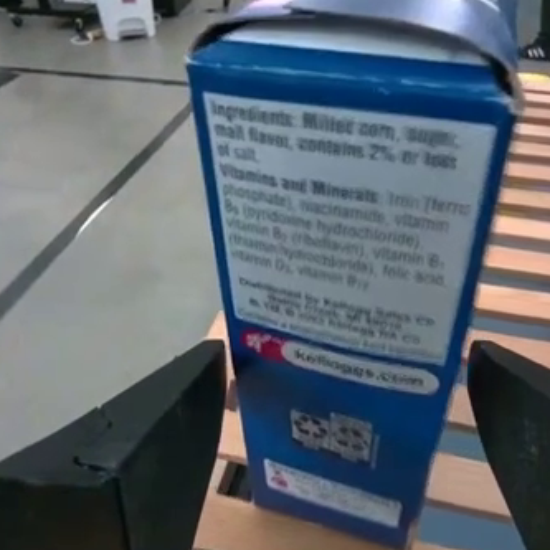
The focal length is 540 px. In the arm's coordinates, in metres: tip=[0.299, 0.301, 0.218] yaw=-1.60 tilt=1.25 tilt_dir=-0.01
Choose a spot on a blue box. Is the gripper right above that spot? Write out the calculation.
Blue box: at (355, 88)
Spot straight below the gripper: (349, 362)
Gap right in the picture ≈ 0.000 m
Gap up in the picture ≈ -0.008 m (measured parallel to the ground, though from here the point appears above the landing spot)
Picture right, in the arm's axes = (cos(yaw), sin(yaw)) = (cos(-1.60), sin(-1.60)) = (-0.029, -1.000)
Picture up, in the arm's axes = (-sin(yaw), cos(yaw)) = (1.000, -0.029)
Move = gap right × picture right + gap up × picture up = 0.000 × (-0.029, -1.000) + (-0.008) × (1.000, -0.029) = (-0.008, 0.000) m
Target = tip + move = (0.299, 0.301) + (-0.008, 0.000) = (0.291, 0.301) m
Distance to move = √((-0.008)² + 0.000²) = 0.008 m
Lined up (within 0.02 m)? 0.008 < 0.02, so yes
